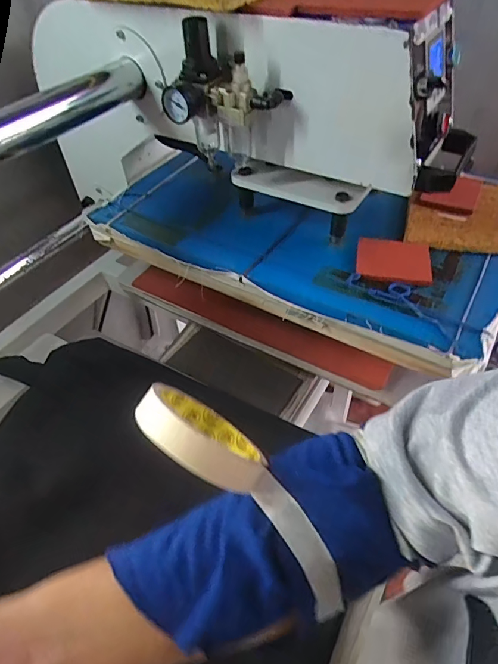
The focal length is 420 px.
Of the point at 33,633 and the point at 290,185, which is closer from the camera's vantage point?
the point at 33,633

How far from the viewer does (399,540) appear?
237 mm

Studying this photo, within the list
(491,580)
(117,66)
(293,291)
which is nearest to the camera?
(491,580)

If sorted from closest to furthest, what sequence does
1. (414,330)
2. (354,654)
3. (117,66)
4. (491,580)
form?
(491,580) < (354,654) < (414,330) < (117,66)

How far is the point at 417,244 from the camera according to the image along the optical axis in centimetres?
58.3

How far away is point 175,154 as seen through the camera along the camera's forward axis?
30.91 inches

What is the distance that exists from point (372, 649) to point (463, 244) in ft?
1.560

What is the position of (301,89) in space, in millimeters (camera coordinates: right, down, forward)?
(59, -273, 477)

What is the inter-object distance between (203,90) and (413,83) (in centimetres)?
23.4

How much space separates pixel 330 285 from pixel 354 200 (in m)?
0.116

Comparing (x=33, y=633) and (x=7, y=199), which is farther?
(x=7, y=199)

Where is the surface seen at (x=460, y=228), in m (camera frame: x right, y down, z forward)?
(0.295, -0.144, 0.590)

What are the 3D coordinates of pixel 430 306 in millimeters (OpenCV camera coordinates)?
(219, -30, 508)

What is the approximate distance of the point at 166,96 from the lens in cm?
49.0

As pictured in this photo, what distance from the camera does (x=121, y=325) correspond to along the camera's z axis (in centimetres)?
132.0

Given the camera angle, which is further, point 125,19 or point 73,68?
point 73,68

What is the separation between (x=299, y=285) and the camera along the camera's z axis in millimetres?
541

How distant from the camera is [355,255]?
600 millimetres

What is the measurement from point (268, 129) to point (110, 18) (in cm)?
25.4

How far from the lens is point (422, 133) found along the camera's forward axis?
1.670 feet

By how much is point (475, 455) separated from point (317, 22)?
43.3cm

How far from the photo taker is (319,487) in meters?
0.237

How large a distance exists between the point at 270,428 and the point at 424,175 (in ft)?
1.157
